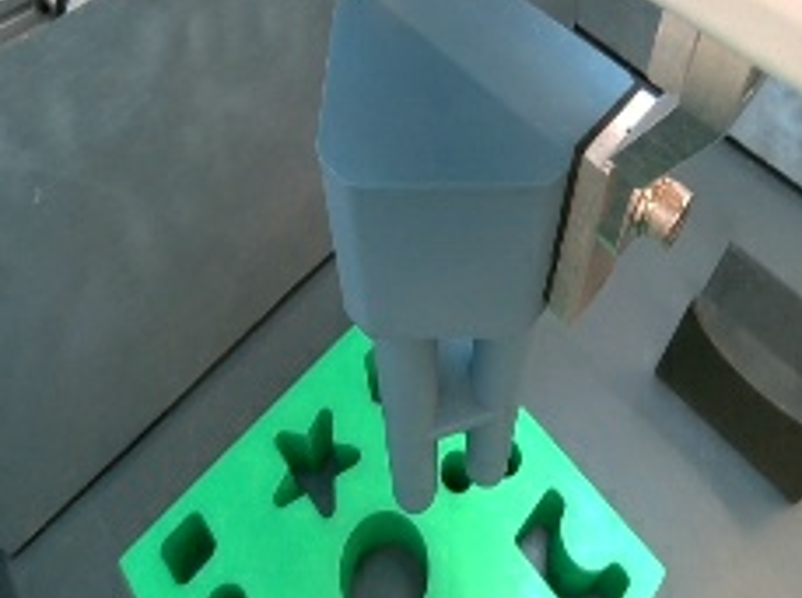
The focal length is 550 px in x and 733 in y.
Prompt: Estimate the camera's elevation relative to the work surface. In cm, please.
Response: It's 37.8 centimeters up.

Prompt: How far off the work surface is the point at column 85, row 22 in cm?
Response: Its height is 17.3 centimeters.

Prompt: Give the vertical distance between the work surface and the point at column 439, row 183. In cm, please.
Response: Its height is 29.9 centimeters.

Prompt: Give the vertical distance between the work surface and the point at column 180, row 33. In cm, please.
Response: It's 14.6 centimeters up.

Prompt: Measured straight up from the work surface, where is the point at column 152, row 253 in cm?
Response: It's 7.5 centimeters up.

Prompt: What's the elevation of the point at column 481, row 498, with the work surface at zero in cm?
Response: It's 5.0 centimeters up.

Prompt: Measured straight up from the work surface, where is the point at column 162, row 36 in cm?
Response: It's 15.0 centimeters up.

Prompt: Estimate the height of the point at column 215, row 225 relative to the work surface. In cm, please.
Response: It's 6.2 centimeters up.

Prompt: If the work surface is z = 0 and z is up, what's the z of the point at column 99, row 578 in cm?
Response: Its height is 0.0 centimeters.

